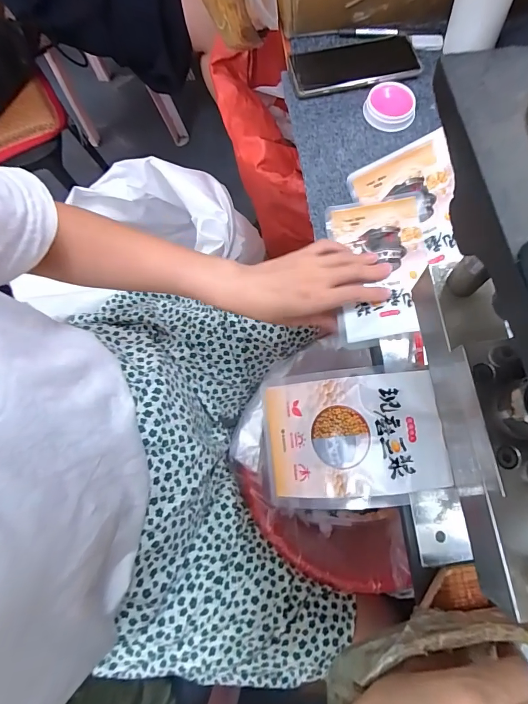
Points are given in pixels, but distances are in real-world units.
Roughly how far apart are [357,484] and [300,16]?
0.552m

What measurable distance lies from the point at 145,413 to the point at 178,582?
209mm

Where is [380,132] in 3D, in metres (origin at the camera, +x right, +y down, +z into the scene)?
(0.141, -0.263, 0.411)

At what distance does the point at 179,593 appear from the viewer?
0.478 metres

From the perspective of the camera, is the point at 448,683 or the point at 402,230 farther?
the point at 402,230

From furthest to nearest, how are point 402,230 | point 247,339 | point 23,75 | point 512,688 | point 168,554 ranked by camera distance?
point 23,75 > point 247,339 > point 168,554 > point 402,230 > point 512,688

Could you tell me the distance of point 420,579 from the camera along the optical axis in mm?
323

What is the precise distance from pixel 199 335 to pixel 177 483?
0.192 meters

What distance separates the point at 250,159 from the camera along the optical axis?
0.644 metres

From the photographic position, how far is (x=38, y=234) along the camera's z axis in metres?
0.291

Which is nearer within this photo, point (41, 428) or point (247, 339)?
point (41, 428)

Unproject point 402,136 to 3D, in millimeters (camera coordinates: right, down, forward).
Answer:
(166, -256, 406)

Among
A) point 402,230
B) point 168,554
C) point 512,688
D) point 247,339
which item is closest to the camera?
point 512,688

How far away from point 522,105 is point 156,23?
38.90 inches

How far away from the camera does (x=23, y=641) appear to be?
233 mm

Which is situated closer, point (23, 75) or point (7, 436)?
point (7, 436)

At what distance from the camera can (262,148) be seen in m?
0.624

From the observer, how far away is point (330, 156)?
0.412 meters

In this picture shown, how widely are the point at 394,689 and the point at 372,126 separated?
19.62 inches

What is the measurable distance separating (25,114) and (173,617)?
3.029 feet

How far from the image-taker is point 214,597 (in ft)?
1.583

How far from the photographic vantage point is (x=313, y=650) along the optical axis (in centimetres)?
47.7

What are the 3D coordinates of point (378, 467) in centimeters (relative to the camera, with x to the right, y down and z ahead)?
(9.3, 8.8, 30.0)
